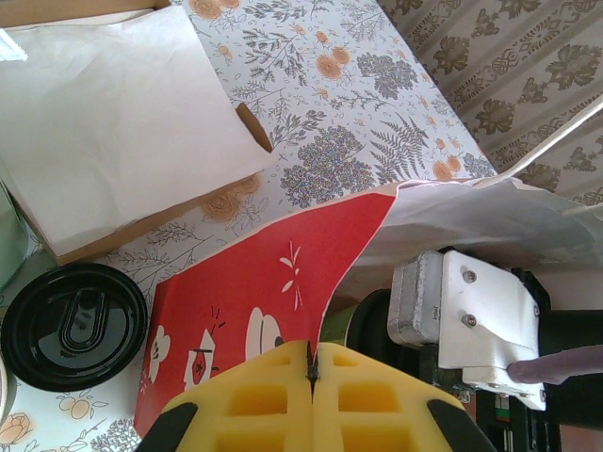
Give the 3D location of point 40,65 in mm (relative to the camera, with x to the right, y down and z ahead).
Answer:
(-220, -134, 302)

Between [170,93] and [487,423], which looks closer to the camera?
[487,423]

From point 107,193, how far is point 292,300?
0.234 m

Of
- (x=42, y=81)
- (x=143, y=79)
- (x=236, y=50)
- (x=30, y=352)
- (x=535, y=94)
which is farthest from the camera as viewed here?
(x=535, y=94)

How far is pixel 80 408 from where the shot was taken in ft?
0.897

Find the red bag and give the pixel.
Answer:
[254,282]

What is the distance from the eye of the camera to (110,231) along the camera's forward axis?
275 mm

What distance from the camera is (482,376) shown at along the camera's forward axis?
5.18 inches

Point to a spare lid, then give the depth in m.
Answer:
(76, 325), 0.275 m

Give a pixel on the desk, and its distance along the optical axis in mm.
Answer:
(330, 160), 475 mm

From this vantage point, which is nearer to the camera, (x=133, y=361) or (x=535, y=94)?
(x=133, y=361)

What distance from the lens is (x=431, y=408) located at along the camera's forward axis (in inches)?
2.43

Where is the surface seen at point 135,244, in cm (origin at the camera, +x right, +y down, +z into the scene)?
(-15.3, 1.6, 33.1)

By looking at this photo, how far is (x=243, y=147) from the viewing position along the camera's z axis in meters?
0.355

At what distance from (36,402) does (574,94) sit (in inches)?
30.50

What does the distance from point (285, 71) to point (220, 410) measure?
491 millimetres

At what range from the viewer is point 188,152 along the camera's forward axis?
326 millimetres

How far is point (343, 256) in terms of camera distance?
0.316 feet

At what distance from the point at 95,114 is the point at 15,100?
5.5 cm

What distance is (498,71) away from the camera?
0.636 metres
